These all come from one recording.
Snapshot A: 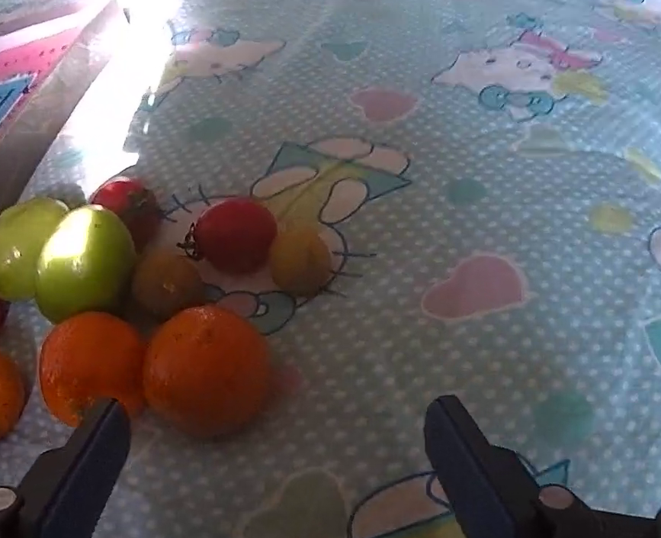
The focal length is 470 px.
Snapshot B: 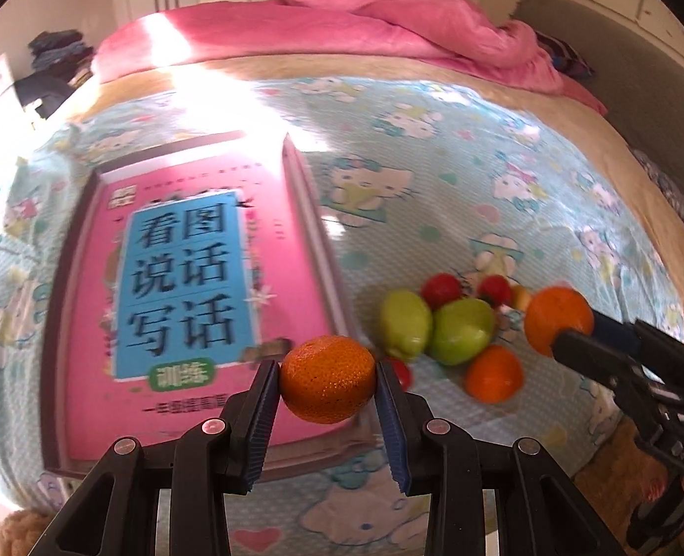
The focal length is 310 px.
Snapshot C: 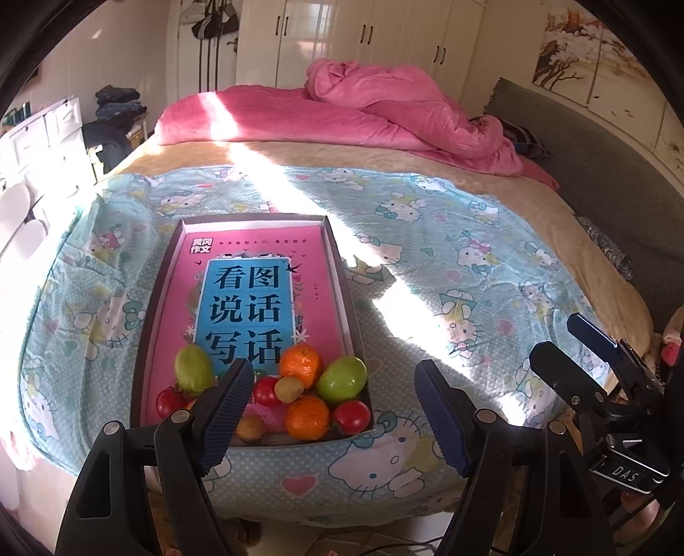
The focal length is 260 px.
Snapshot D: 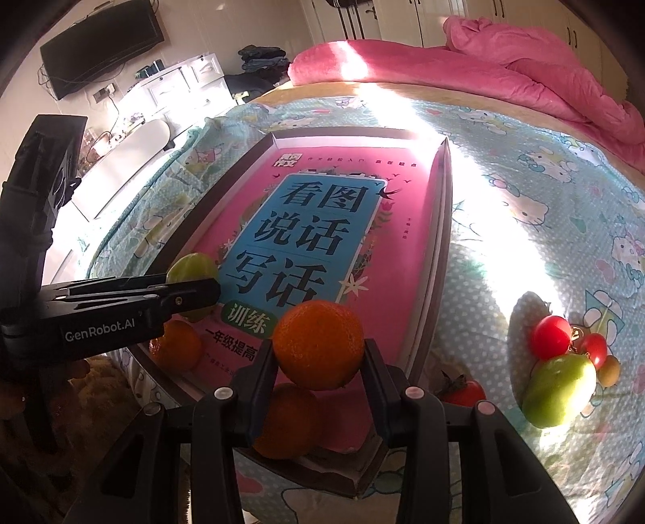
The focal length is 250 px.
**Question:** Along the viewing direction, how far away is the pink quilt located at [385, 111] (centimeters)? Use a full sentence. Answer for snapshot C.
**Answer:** The pink quilt located at [385, 111] lies at roughly 75.6 centimetres from the camera.

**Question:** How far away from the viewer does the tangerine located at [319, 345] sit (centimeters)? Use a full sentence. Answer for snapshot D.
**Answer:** From where the picture was taken, the tangerine located at [319, 345] is about 9.9 centimetres away.

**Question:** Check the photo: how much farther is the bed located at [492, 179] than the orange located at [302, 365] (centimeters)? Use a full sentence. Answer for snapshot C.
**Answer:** The bed located at [492, 179] is more remote from the camera than the orange located at [302, 365] by 58.8 centimetres.

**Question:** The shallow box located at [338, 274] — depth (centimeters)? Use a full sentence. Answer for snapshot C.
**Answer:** The image puts the shallow box located at [338, 274] at a depth of 32.0 centimetres.

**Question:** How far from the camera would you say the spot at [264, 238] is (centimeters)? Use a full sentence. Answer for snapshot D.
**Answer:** The spot at [264, 238] is at a depth of 21.1 centimetres.

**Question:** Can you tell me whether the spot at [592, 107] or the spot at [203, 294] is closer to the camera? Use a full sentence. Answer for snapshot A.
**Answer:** Comparing the spot at [592, 107] with the spot at [203, 294], the nearer to the camera is the spot at [203, 294].

